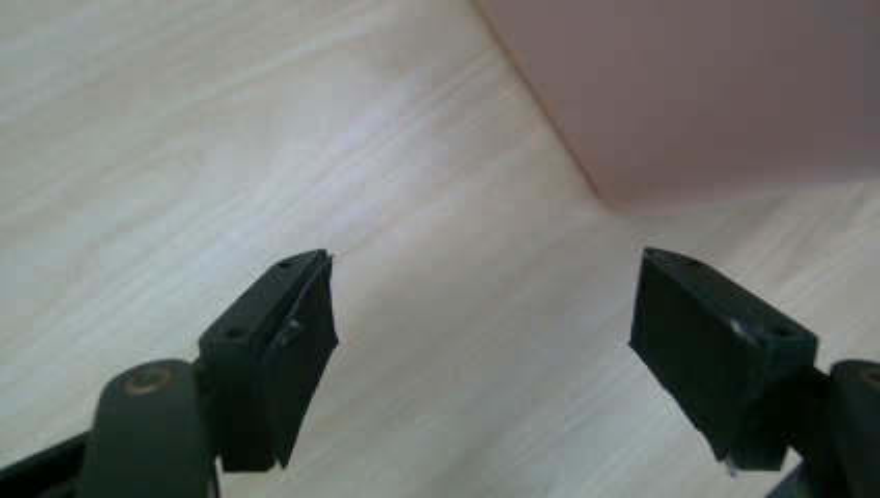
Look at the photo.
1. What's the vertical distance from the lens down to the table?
17.4 centimeters
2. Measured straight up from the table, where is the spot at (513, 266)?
0.0 centimeters
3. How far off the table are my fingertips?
6.4 centimeters
